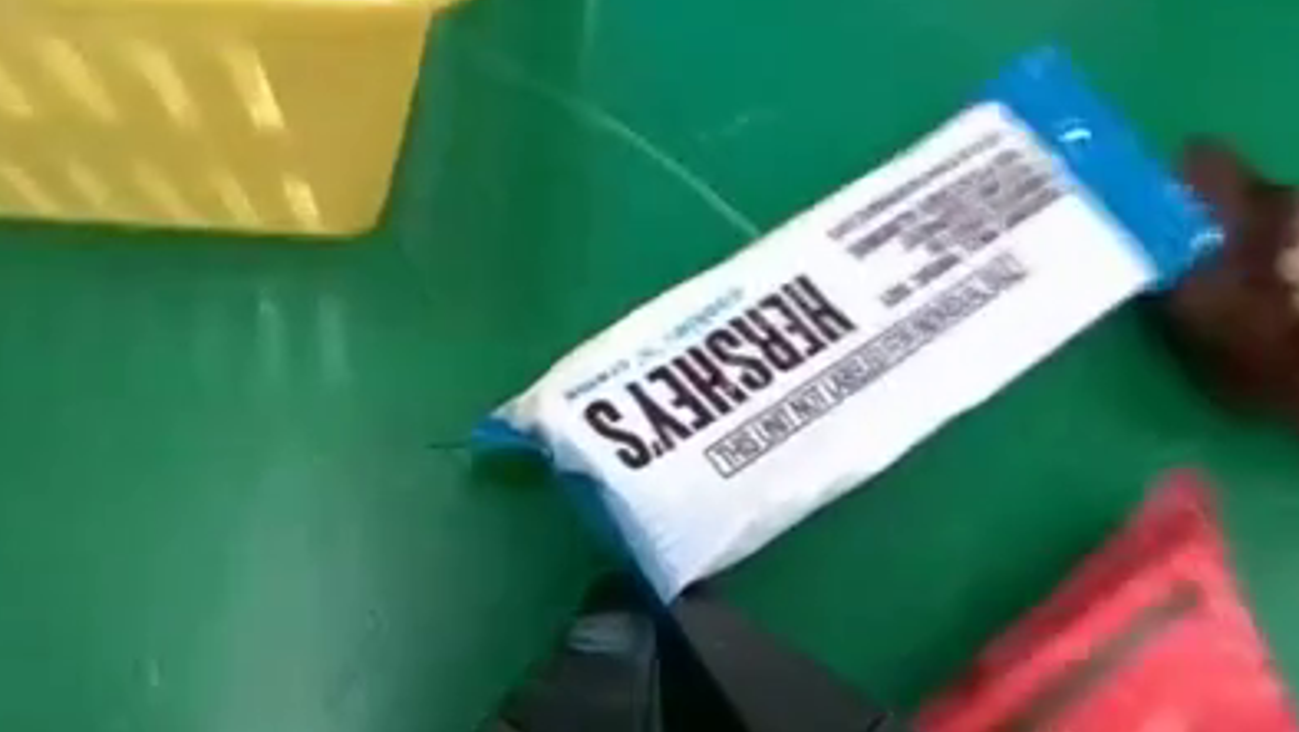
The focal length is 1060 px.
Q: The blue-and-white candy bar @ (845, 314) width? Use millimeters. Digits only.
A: 28
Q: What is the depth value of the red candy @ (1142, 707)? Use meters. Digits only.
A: 0.108
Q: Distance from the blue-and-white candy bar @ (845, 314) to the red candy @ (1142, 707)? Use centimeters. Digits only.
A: 5.0
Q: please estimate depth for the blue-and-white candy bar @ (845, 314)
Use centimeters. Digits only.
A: 11.2
